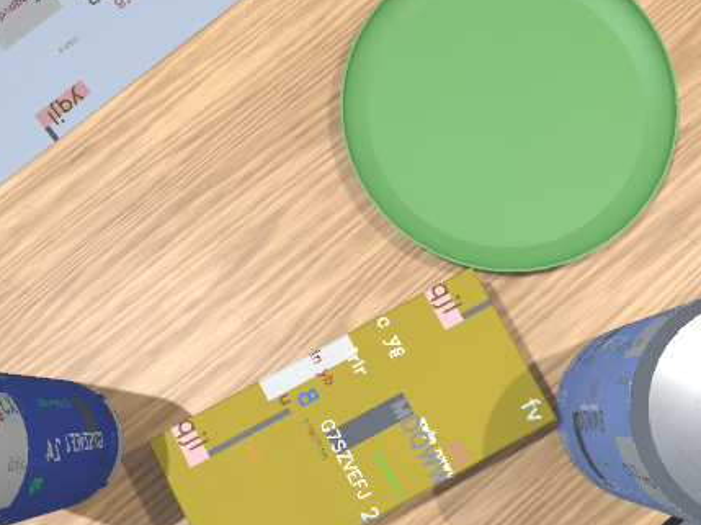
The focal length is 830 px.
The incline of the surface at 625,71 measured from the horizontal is 0 degrees.
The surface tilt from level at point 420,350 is 0 degrees.
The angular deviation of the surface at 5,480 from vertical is 0 degrees.
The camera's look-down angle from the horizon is 79 degrees.
